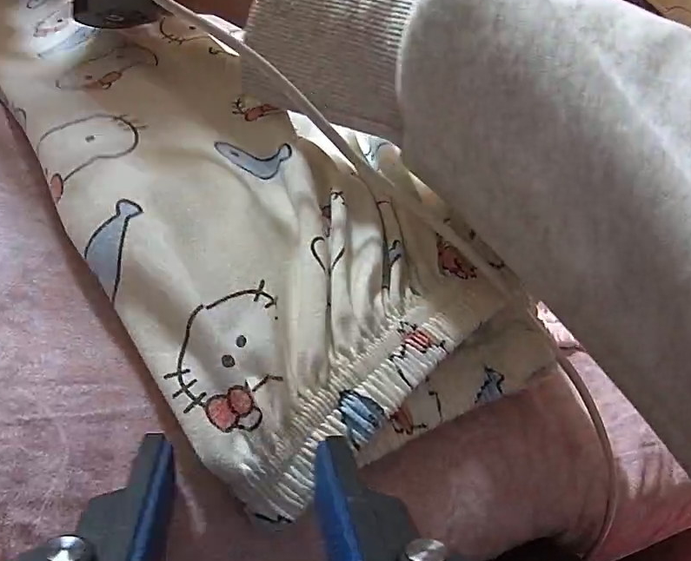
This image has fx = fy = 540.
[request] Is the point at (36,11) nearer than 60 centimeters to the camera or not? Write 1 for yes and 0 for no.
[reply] 1
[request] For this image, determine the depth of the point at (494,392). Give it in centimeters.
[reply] The point at (494,392) sits about 17.2 centimeters away.
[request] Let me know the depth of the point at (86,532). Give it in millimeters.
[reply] Maybe 74 millimeters.
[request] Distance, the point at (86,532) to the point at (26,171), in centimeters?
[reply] Best guess: 14.8 centimeters.
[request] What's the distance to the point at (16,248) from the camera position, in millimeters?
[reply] The depth is 141 millimeters.
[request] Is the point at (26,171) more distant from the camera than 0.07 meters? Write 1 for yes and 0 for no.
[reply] 1
